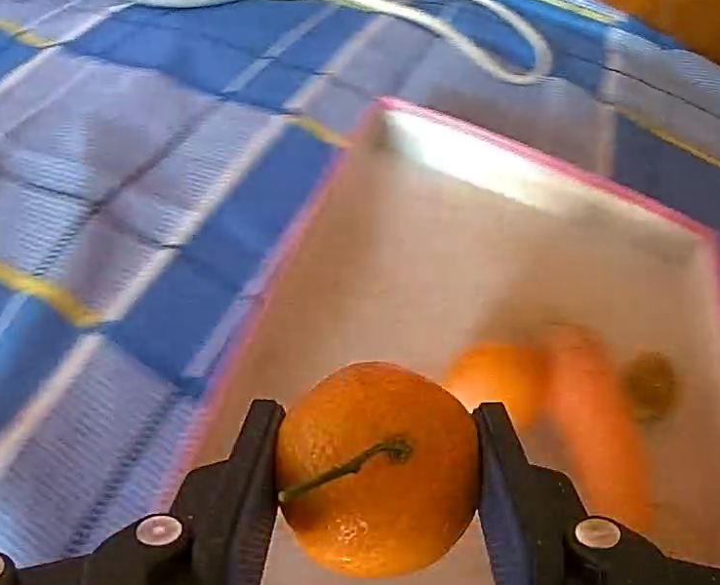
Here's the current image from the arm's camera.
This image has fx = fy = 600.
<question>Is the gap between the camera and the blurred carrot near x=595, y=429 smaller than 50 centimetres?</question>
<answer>yes</answer>
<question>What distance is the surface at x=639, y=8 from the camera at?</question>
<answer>45.9 centimetres</answer>
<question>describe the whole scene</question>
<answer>Two dark gripper jaws hold a round orange fruit with a bit of stem at the bottom of the view. Behind it, a pink-edged box holds another round orange item, a long carrot-like item and a small brownish round one, all blurry. The box sits on a checked blue and white cloth with yellow lines, and a white cord loops near the top.</answer>
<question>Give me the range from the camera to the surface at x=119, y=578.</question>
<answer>6.6 centimetres</answer>
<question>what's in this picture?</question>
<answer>A black gripper holds an orange citrus fruit with a green stem over a shallow pink-rimmed box containing a few blurry items.</answer>
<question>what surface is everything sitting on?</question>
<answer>A blue and white plaid cloth</answer>
